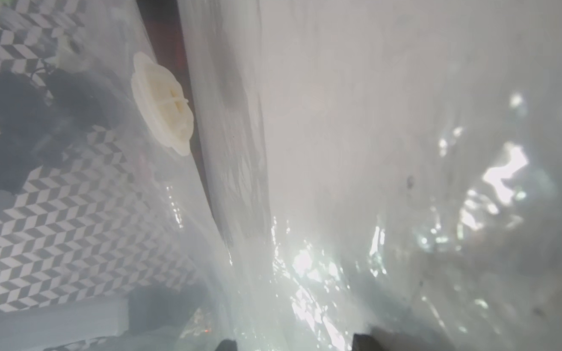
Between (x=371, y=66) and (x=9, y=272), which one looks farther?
(x=9, y=272)

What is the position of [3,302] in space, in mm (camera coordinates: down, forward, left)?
(99, 225, 233)

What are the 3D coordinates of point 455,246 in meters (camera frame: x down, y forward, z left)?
(0.014, 0.061, -0.036)

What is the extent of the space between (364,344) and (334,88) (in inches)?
2.75

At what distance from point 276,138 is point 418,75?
0.221 ft

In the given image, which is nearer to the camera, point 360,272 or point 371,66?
point 371,66

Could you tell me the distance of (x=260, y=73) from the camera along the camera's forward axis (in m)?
0.12

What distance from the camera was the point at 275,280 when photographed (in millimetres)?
164

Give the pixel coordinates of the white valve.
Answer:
(163,105)

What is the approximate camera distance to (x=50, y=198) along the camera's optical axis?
239mm

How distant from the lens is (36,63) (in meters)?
0.23

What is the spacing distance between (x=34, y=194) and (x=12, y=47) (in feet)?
0.37

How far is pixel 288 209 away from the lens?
0.419 feet

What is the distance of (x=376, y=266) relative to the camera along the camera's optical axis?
8.5 cm

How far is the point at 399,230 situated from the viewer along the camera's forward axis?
0.07 meters

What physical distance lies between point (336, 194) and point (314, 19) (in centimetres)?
4.8

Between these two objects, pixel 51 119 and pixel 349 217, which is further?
pixel 51 119

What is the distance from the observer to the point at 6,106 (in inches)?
8.76
